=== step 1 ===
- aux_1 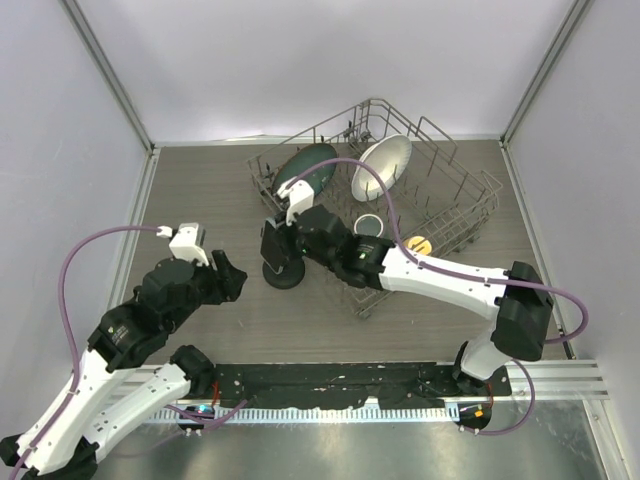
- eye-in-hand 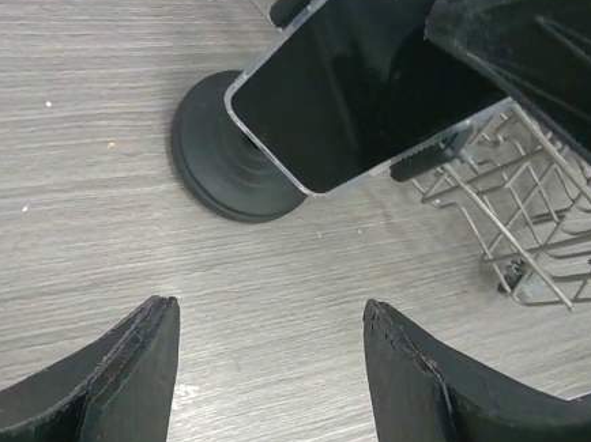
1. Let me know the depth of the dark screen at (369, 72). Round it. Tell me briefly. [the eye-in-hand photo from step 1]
It's roughly 21 cm from the lens.
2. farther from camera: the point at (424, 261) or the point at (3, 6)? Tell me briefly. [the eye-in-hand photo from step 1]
The point at (424, 261).
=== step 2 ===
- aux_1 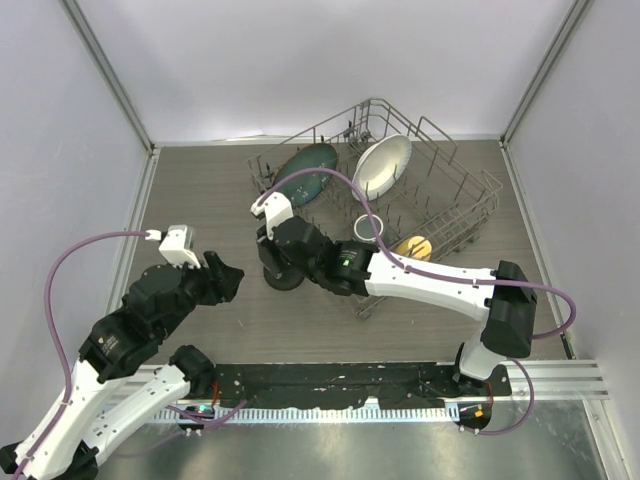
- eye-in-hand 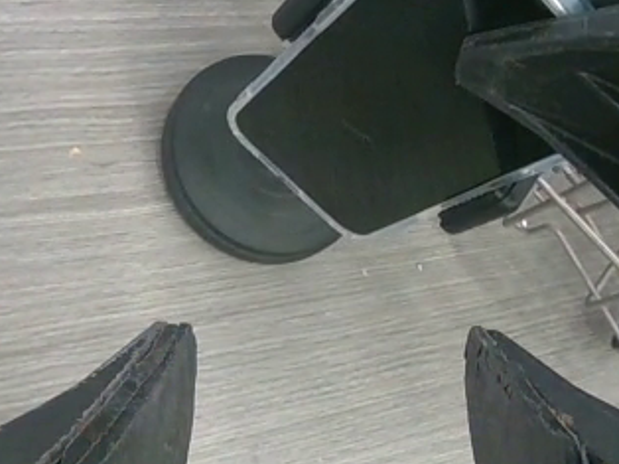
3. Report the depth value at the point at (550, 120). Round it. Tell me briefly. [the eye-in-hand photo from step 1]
The depth is 17 cm.
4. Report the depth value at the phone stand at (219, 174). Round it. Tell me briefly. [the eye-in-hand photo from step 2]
Estimated at 39 cm.
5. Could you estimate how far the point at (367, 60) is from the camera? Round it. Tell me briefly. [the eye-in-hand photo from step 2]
The point at (367, 60) sits about 23 cm away.
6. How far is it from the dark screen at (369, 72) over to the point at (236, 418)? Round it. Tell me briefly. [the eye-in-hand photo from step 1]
Around 25 cm.
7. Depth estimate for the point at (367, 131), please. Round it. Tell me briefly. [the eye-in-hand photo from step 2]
Roughly 25 cm.
